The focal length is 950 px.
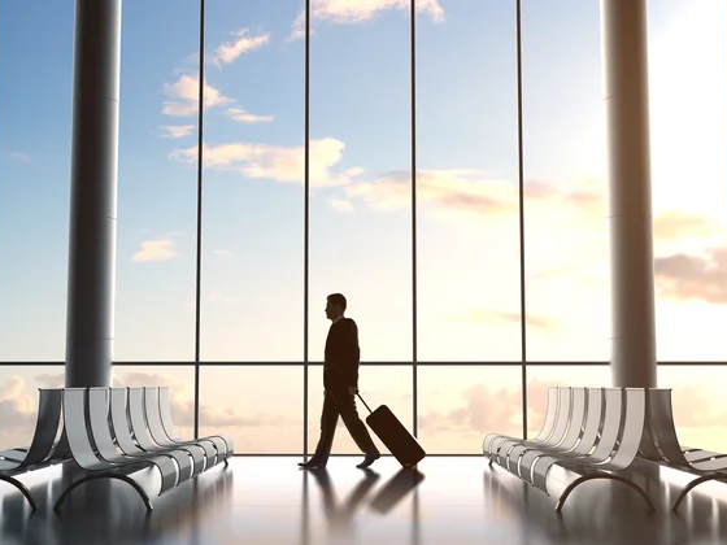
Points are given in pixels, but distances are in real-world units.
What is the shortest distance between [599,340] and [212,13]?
607 centimetres

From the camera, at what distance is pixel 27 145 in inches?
603

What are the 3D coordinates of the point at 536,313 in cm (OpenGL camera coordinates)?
(199, -47, -1086)

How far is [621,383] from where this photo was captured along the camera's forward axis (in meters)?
10.6

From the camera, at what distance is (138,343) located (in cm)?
1202

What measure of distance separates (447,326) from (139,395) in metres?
5.71

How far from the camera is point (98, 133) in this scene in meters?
10.7

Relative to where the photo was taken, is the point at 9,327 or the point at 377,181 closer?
the point at 9,327

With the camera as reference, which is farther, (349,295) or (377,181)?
(377,181)

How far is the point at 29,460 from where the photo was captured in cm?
632

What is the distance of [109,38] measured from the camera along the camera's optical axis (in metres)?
10.9

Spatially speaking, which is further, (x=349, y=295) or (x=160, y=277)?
(x=160, y=277)

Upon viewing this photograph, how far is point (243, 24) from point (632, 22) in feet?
18.5

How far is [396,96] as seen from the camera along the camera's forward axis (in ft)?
38.1

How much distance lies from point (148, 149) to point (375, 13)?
14.8 feet

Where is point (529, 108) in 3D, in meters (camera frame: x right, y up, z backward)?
(1.97, 1.95, -11.25)

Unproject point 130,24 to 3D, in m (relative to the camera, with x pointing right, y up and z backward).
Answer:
(-3.47, 3.70, -14.07)

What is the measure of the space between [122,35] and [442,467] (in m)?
6.61

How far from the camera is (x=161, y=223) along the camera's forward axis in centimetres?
1502

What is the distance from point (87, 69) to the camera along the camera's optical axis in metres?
10.8

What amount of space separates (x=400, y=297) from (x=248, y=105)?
4.68 m
